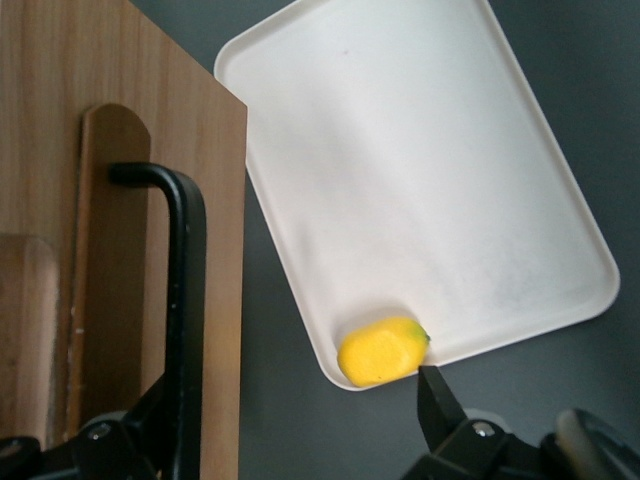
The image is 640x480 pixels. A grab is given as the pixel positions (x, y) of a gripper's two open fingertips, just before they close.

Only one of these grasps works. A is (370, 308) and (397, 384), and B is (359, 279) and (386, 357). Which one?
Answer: A

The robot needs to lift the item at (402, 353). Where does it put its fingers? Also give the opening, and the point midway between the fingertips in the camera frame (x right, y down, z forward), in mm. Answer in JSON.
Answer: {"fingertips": [[370, 309], [398, 383]], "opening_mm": 70, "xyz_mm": [54, 96, 349]}

